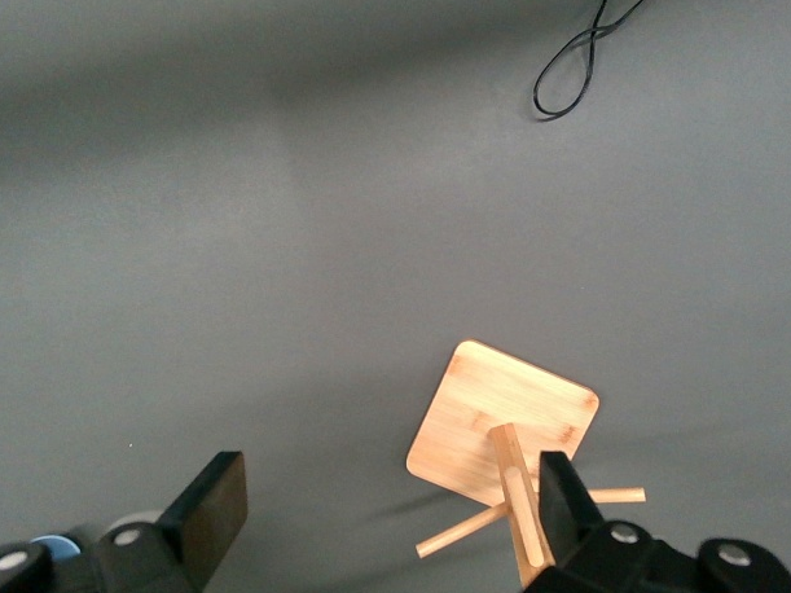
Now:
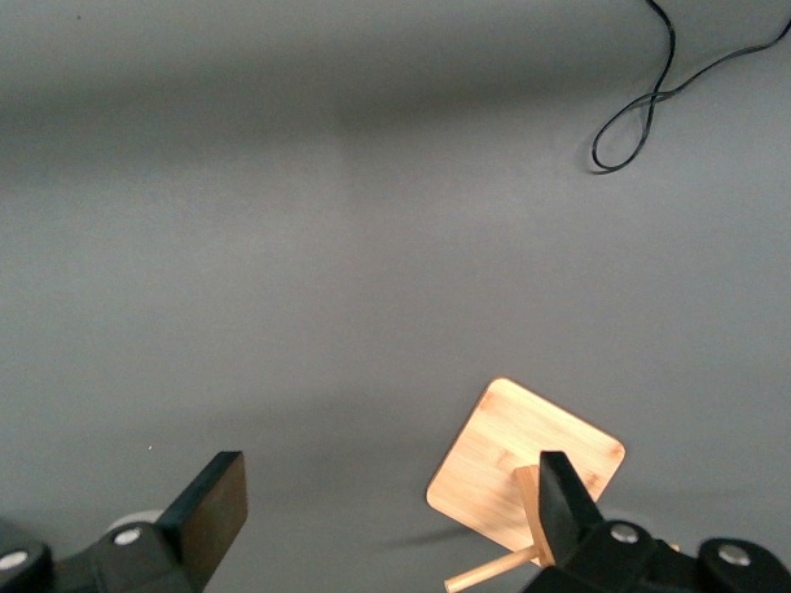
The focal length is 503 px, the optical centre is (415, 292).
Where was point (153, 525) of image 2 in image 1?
on the gripper
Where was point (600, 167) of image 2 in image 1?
[545, 114]
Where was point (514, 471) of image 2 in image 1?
[489, 432]
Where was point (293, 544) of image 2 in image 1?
[282, 524]
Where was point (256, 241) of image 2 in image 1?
[206, 229]
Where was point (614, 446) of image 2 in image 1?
[587, 396]
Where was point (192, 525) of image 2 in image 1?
on the gripper
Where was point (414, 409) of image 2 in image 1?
[384, 380]
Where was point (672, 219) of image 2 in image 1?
[625, 160]
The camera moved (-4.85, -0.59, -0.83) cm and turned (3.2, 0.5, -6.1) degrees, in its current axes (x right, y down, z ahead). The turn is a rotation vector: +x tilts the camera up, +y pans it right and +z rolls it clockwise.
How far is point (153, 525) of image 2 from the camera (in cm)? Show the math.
Match in image 1: it moves with the camera, so can't triangulate
Depth ≈ 11.5 cm
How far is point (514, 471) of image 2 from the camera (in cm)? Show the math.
Match in image 1: (489, 432)
Lens distortion: small
With the camera's turn undone = (489, 432) rotated by (-3.2, -0.5, 6.1) degrees = (469, 470)
Parallax in x = 469 − 514 = -45 px
Pixels from centre = 469 − 415 = 54 px
Depth = (focal length × move right − pixels from centre × move ahead) ÷ parallax = (503 × (-4.85) − 54 × (-0.83)) ÷ (-45) = (-2439.55 − (-44.82)) ÷ (-45) = -2394.73 ÷ (-45) = 53.2 cm
